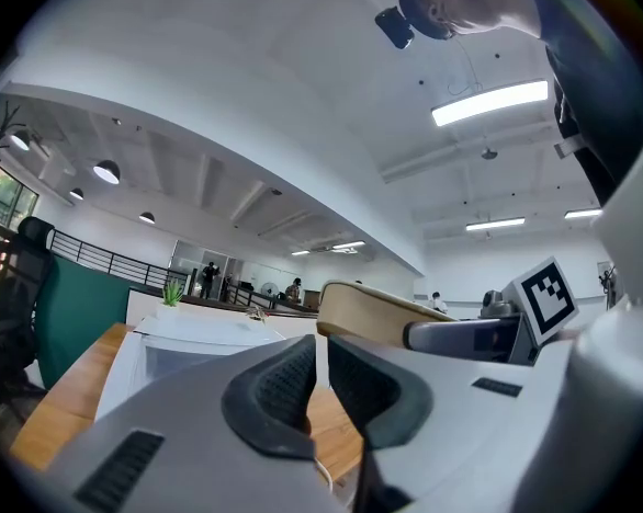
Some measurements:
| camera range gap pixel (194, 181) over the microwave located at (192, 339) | 3.3 meters |
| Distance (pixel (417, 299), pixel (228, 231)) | 6.5 meters |
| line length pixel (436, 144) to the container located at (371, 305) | 3.1 meters |
